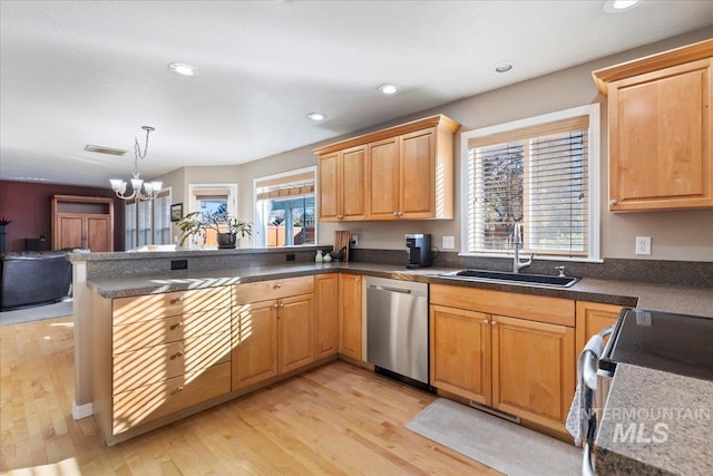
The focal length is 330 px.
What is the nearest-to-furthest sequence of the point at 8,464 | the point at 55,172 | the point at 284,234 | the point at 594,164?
the point at 8,464
the point at 594,164
the point at 284,234
the point at 55,172

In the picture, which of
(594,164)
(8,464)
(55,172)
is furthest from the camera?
(55,172)

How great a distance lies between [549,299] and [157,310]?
238cm

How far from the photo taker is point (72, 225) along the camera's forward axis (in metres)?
8.29

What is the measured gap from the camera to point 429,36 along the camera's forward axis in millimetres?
2068

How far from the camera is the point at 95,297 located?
2.17 meters

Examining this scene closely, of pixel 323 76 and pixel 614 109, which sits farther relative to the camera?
pixel 323 76

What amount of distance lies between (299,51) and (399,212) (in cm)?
153

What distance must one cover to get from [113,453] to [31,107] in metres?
3.30

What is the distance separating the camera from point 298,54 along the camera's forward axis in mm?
2275

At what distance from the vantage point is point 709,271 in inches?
77.2

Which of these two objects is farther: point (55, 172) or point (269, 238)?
point (55, 172)

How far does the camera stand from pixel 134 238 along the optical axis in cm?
824

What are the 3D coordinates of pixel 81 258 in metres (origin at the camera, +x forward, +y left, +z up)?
(2.21, 1.83, -0.13)

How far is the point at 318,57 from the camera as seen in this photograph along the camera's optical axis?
7.61 feet

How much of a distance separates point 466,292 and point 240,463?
1.72 meters

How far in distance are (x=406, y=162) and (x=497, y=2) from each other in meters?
1.41

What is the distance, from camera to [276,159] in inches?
201

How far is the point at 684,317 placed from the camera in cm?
127

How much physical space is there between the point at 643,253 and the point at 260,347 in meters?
2.75

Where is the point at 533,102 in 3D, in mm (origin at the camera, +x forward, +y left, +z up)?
(2617, -1391, 1070)

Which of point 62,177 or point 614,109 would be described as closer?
point 614,109

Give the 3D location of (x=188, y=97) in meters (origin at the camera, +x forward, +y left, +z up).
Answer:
(3.02, 1.52, 1.27)
